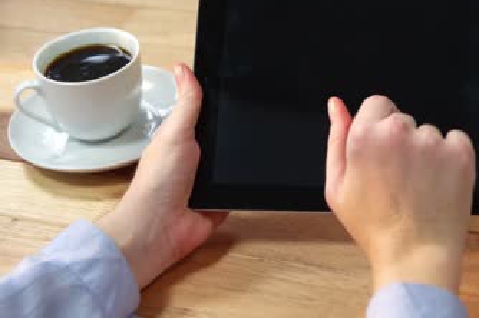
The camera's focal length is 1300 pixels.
The picture puts the tablet at (353, 60) at a depth of 997 millimeters.
Measured point to point, the tablet at (353, 60) and the white saucer at (93, 152) are 250 millimeters apart.
The range from the camera to the white coffee cup is 1068 millimeters.
The 3D distance between the white coffee cup at (89, 95) and point (383, 52) comes to 252 millimeters.
Measured from the camera, point (383, 52) is 994 millimeters away.
As the crow flies, point (273, 168) to point (157, 166) is 96 millimeters.
The camera sees point (195, 102) at a depth of 1001 millimeters.
